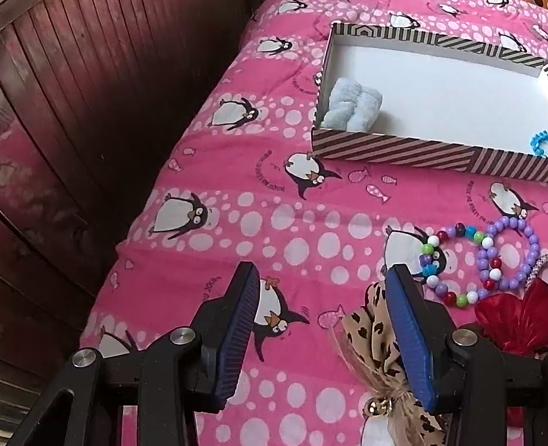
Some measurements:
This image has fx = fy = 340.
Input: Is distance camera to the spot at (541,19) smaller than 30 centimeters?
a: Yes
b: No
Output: b
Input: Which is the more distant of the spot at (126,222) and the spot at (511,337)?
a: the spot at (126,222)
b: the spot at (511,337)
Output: a
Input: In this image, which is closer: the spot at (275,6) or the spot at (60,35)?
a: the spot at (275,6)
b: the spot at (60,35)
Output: b
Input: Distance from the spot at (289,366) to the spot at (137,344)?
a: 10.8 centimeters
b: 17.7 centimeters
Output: a
